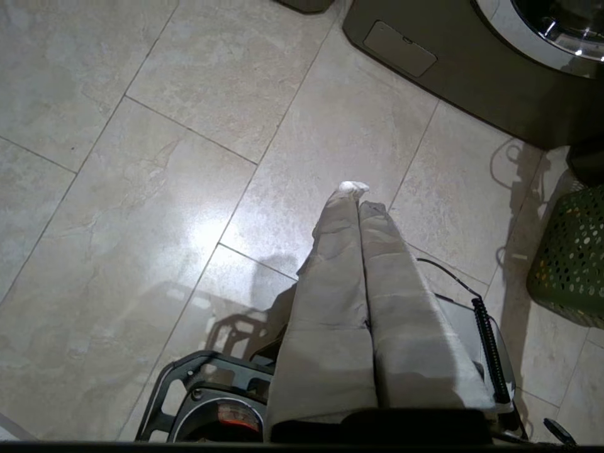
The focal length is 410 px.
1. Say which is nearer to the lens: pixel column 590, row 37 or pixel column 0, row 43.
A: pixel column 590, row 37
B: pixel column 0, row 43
A
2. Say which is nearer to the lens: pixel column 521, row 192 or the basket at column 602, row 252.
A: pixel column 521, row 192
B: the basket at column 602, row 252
B
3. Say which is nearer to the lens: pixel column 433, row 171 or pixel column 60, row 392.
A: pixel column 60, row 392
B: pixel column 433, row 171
A
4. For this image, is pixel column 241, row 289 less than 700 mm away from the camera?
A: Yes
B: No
B
